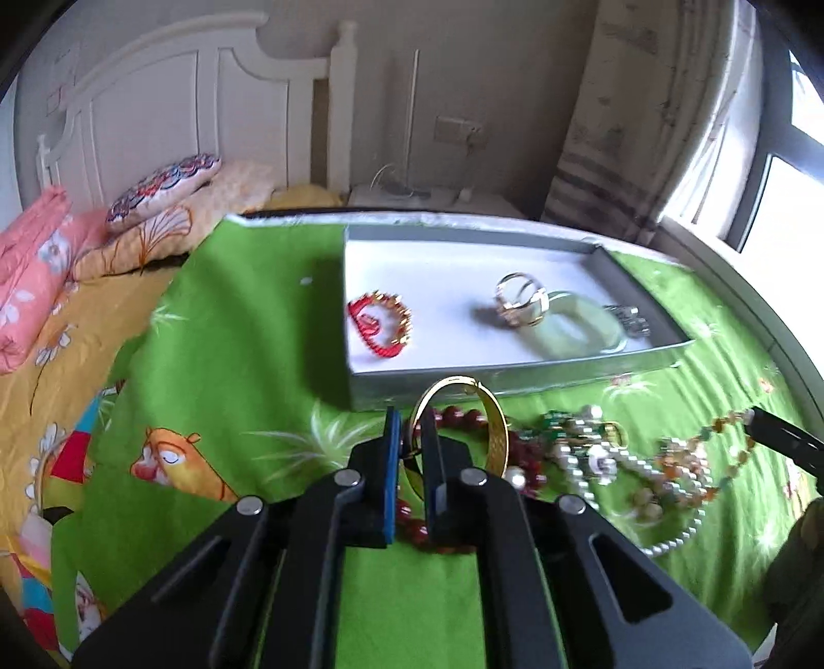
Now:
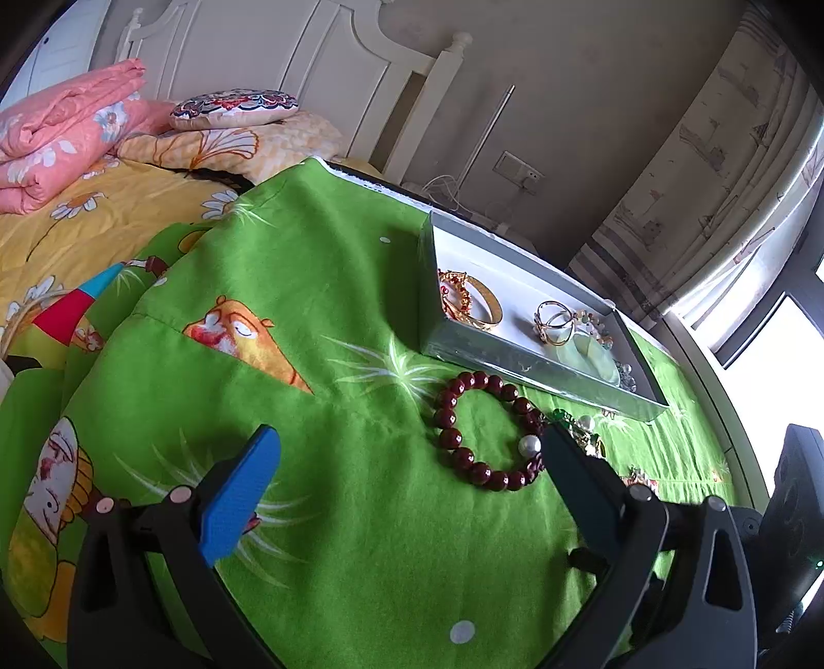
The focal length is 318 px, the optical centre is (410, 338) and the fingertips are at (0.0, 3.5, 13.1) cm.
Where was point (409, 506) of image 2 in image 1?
[365, 597]
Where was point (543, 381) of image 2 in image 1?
[520, 385]
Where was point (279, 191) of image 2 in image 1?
[193, 274]
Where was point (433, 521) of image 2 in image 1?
[399, 606]
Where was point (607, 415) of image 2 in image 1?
[620, 382]
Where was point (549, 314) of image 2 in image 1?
[514, 290]
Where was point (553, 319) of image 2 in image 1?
[520, 295]
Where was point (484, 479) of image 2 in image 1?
[452, 545]
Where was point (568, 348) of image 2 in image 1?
[547, 323]
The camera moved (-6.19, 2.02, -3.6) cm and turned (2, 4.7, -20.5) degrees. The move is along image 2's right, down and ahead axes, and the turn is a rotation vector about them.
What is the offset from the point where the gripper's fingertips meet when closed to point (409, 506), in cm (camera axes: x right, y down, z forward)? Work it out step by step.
Match in image 1: (365, 597)
Lens distortion: too large to triangulate
Estimated depth ≈ 12.6 cm
Right of the camera ≈ -0.1 cm
Down from the camera ≈ 7.4 cm
From the fingertips = (right, down, depth) - fingertips = (-0.1, 7.4, 12.6) - (0.0, 3.5, 13.1) = (-0.1, 3.9, -0.5) cm
Is that point where the fingertips would close? no
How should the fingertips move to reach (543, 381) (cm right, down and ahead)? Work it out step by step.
Match in image 1: (520, 385)
Lens distortion: too large to triangulate
Estimated depth ≈ 21.3 cm
Right of the camera ≈ 9.5 cm
Down from the camera ≈ 3.1 cm
From the fingertips = (right, down, depth) - fingertips = (9.5, 3.1, 21.3) - (0.0, 3.5, 13.1) = (9.5, -0.4, 8.2) cm
Is that point where the fingertips would close? no
